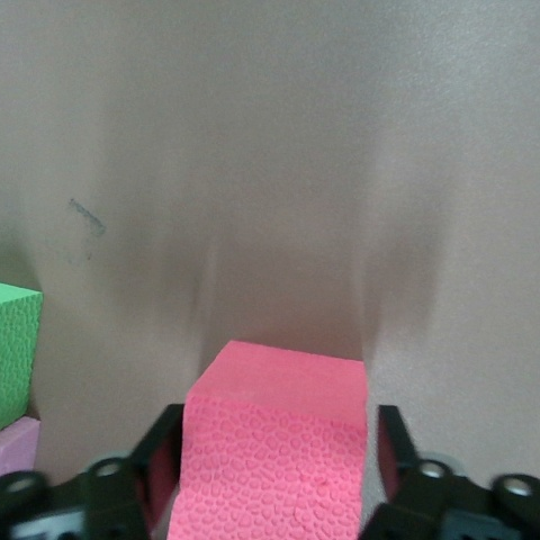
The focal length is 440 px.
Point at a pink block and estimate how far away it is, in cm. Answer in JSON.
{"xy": [275, 419], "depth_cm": 12.8}
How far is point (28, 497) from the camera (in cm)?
9.9
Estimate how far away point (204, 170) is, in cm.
18.3
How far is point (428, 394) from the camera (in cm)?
19.0
